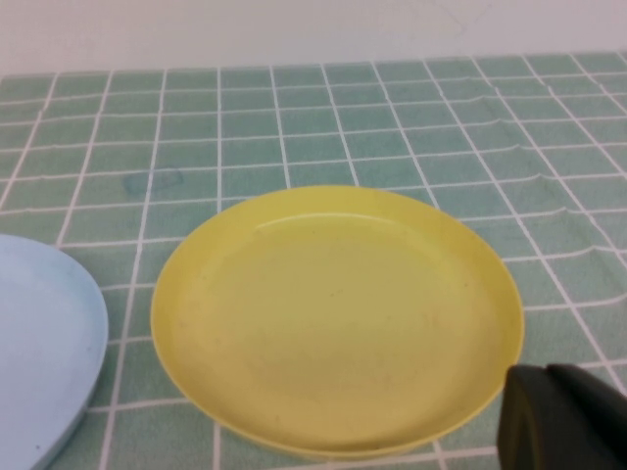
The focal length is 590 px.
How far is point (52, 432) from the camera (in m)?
0.258
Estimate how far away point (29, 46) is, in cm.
49.5
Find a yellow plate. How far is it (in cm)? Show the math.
Location: (333, 313)
Edges: (151, 322), (523, 322)
Apparent span = 523 - 151 = 372 px
Actual span: about 18.6 cm
Distance from the camera = focal length * actual span / apparent span = 590 * 18.6 / 372 = 29.5 cm
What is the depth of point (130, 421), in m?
0.273
